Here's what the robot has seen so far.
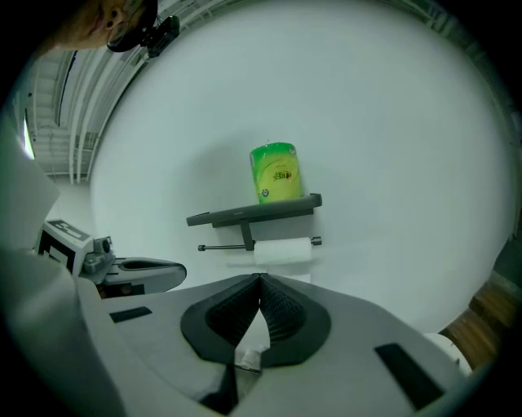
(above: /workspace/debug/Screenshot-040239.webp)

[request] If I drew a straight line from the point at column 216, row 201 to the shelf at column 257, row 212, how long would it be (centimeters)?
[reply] About 18.1 cm
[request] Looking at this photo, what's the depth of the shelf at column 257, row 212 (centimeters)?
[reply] About 21.1 cm
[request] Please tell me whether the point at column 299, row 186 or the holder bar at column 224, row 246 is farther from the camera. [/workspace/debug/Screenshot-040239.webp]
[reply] The holder bar at column 224, row 246
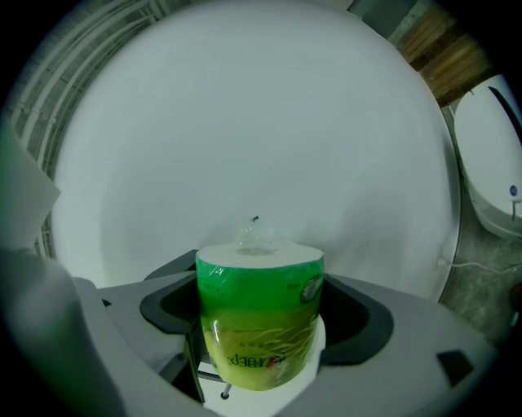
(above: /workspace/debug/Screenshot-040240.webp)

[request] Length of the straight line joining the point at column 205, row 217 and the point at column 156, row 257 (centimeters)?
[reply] About 10.3 cm
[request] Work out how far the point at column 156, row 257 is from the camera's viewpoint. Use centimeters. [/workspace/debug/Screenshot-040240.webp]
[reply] About 13.9 cm
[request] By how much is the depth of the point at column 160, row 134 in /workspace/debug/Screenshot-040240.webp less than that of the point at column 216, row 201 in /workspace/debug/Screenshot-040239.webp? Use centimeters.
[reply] 20.5 cm
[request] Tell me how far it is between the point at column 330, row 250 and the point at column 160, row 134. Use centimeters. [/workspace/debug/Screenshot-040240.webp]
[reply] About 29.2 cm
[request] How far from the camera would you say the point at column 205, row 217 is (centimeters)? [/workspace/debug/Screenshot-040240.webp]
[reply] About 14.1 cm
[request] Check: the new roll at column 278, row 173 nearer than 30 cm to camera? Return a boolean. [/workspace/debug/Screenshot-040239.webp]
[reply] True
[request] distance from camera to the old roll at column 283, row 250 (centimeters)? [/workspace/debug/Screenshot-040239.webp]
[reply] About 21.5 cm
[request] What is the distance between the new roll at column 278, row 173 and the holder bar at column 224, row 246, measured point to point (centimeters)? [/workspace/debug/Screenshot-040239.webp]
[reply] About 19.5 cm
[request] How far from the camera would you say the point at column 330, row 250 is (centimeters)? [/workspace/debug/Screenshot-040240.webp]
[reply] About 14.5 cm
